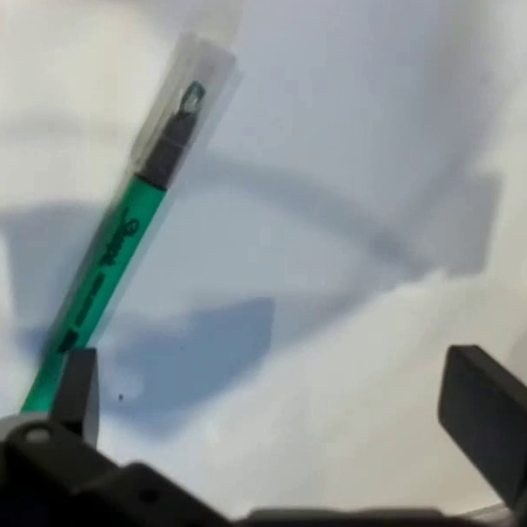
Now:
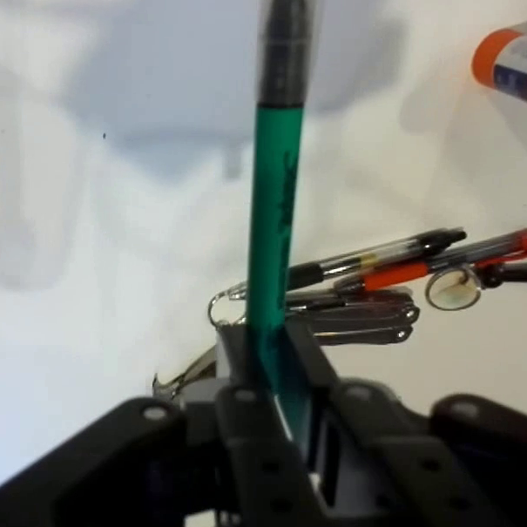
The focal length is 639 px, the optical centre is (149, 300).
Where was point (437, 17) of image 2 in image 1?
out of view
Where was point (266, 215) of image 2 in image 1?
moved
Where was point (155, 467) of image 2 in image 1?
on the gripper
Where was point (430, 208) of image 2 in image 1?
out of view
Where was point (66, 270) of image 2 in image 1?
out of view
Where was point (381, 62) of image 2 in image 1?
[486, 300]
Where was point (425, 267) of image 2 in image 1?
out of view
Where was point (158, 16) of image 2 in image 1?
[200, 255]
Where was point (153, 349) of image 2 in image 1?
out of view
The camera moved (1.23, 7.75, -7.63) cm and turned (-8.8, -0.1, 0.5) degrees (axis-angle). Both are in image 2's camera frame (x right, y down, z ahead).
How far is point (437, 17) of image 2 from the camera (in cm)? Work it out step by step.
In image 1: out of view, so can't triangulate
Estimated depth ≈ 30.1 cm
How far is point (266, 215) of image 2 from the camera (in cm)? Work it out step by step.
In image 1: it moved, so can't triangulate
Estimated depth ≈ 14.7 cm
